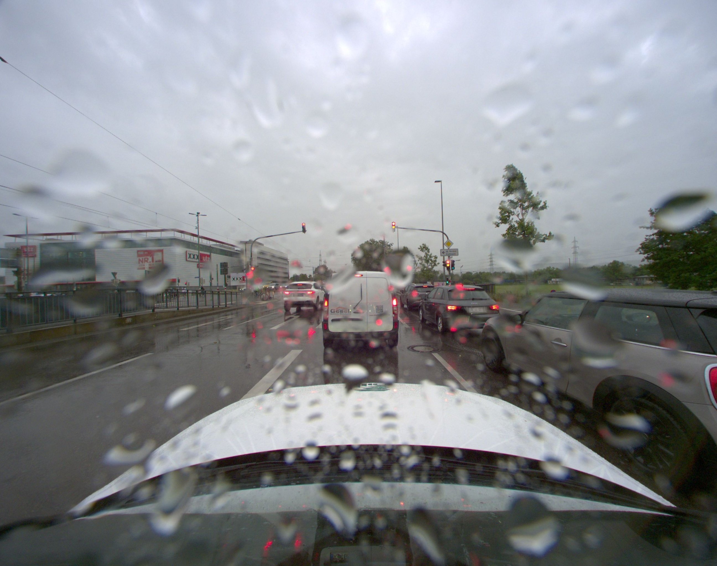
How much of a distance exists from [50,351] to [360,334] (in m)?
7.38

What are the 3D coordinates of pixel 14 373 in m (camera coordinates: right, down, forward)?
(-8.21, 2.13, 6.31)

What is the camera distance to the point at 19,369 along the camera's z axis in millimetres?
6463

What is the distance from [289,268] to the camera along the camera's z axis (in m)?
14.4

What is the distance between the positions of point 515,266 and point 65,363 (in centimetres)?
2492

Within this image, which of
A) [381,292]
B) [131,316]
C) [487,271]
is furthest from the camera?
[487,271]

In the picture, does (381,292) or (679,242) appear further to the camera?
(679,242)

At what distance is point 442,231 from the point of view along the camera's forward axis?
1159 inches

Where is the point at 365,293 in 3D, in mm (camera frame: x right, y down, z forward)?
(52, 265, 5904)

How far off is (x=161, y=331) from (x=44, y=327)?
3.87 m

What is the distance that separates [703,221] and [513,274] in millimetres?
22650

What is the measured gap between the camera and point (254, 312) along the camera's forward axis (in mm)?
23589

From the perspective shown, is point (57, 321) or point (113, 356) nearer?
point (57, 321)

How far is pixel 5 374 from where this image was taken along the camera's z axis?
6181mm

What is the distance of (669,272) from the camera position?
28.2m

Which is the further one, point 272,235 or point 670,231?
point 670,231

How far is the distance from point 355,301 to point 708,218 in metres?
39.9

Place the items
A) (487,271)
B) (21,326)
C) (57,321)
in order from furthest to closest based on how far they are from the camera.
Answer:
(487,271)
(57,321)
(21,326)

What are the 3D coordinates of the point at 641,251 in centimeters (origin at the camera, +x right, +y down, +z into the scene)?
(3314, -350, 3193)

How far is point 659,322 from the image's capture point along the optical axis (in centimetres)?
218

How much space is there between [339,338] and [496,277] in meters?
19.8

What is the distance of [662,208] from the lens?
29929 mm

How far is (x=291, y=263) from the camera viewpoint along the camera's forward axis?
1424 cm
